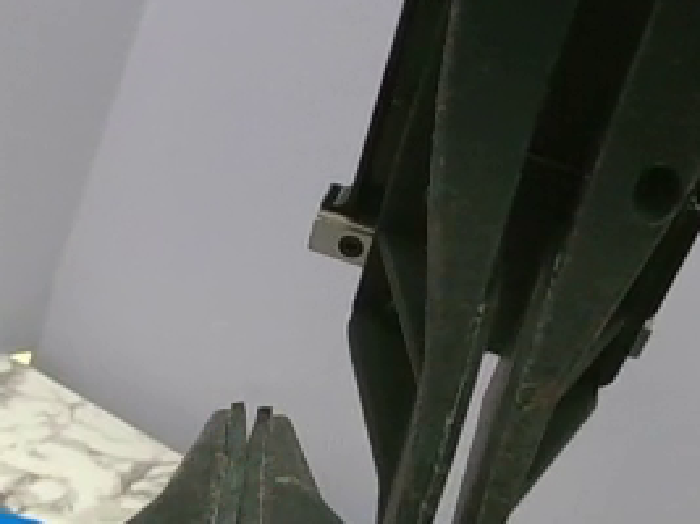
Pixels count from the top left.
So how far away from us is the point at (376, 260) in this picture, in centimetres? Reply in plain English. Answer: The distance between the lens and the point at (376, 260) is 22.7 cm.
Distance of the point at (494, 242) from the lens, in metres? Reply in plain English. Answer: The camera sees the point at (494, 242) at a depth of 0.179 m.
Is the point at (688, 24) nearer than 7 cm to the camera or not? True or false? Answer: false
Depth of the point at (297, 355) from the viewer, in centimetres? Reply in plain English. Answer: The distance from the camera to the point at (297, 355) is 94.5 cm.
